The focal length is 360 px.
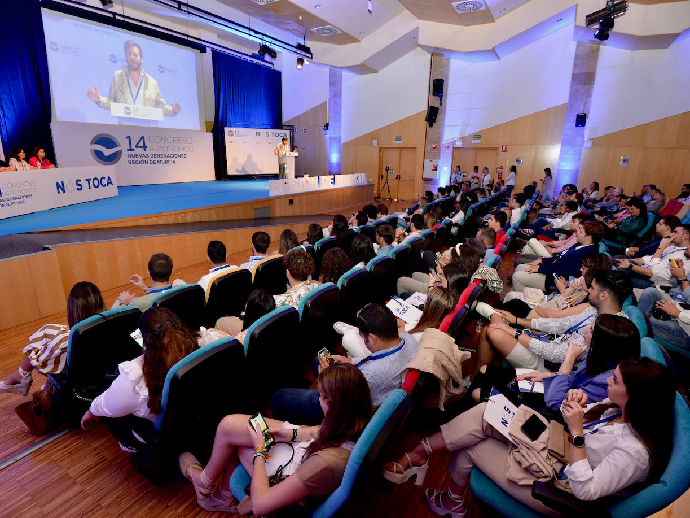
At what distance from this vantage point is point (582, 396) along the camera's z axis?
1392 millimetres

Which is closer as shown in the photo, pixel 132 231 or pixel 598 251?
pixel 598 251

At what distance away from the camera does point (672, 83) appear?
365 inches

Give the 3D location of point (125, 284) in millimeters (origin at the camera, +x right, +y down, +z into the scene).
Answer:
(-3003, 354, 4907)

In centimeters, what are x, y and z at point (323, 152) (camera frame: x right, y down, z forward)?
(-91, -449, 1526)

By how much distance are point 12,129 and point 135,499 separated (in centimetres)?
939

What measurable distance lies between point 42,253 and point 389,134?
12.0m

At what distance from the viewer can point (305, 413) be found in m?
1.80

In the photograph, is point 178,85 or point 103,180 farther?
point 178,85

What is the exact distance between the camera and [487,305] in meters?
2.76

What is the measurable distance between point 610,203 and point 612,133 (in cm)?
330

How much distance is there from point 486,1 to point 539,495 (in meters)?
10.3

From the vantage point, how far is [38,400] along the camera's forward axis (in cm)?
214

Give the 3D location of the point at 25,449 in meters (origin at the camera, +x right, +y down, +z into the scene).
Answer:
(-1.84, 1.10, 2.07)

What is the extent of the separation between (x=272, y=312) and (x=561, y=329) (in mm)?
1884

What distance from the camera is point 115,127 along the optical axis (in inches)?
360

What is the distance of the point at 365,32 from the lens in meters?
11.3

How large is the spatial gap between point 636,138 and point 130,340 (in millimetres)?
12664

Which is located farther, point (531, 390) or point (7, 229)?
point (7, 229)

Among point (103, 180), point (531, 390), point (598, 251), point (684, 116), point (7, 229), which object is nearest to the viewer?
point (531, 390)

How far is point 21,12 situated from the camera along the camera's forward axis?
748 cm

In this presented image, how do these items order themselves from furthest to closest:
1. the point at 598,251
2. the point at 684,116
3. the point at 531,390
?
the point at 684,116
the point at 598,251
the point at 531,390

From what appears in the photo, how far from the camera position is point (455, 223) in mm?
6090
